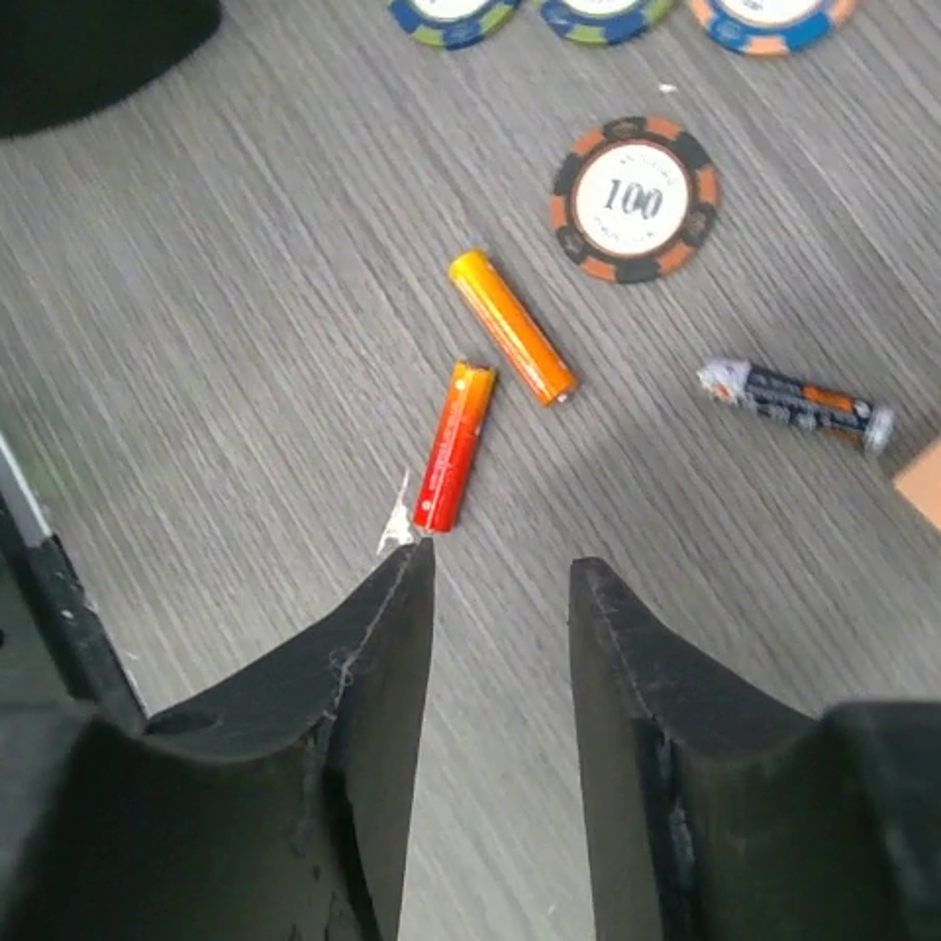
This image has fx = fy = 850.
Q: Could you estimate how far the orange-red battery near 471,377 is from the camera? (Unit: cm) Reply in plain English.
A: The range from the camera to the orange-red battery near 471,377 is 20.8 cm.
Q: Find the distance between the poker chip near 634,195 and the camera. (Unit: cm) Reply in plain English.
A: The distance from the camera to the poker chip near 634,195 is 20.3 cm.
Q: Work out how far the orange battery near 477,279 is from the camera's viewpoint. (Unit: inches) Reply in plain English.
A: The orange battery near 477,279 lies at roughly 8.2 in from the camera.
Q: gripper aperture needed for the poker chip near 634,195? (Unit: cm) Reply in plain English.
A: To grasp the poker chip near 634,195, the gripper must open about 4.0 cm.
